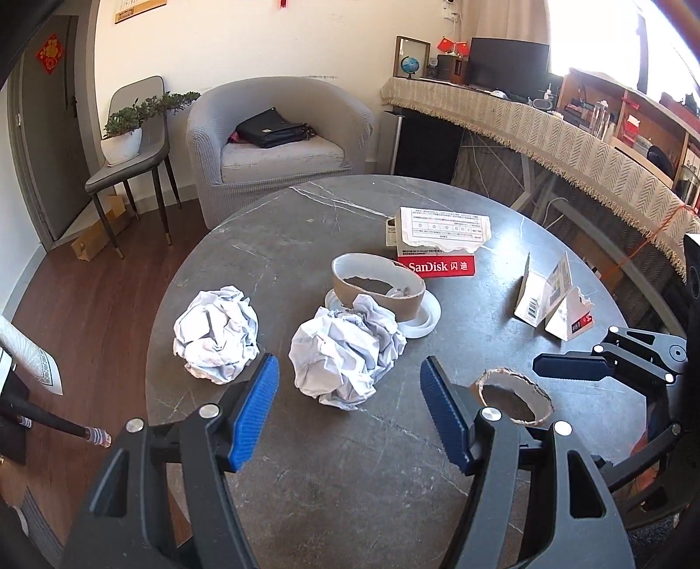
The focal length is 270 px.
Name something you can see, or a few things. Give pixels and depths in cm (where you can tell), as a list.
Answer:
- torn SanDisk package [440,239]: 18.8 cm
- round grey table [285,245]: 23.2 cm
- grey armchair [271,136]: 94.7 cm
- cloth-covered counter [547,127]: 56.1 cm
- potted plant [127,140]
- crumpled white paper ball [348,352]: 12.5 cm

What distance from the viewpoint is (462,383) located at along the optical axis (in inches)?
5.86

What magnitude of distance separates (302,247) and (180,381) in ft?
0.486

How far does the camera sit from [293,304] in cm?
18.6

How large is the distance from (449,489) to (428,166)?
167.1 centimetres

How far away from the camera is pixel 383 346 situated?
0.136 meters

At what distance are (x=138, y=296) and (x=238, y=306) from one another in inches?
40.22

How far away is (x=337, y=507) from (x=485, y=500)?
0.087 metres

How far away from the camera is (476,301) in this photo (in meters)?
0.200

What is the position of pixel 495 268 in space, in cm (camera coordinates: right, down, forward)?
(14.4, -2.2, 23.4)

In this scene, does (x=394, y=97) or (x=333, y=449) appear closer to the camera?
(x=333, y=449)

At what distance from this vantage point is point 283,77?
3.442 ft

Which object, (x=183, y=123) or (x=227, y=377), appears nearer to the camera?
(x=227, y=377)

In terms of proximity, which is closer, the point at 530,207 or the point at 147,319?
the point at 147,319

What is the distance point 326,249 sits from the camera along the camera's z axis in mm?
232

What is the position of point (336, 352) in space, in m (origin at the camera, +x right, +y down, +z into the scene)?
(-0.005, 0.029, 0.125)

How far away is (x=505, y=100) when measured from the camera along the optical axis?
67.9cm

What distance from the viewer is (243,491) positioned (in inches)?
3.82
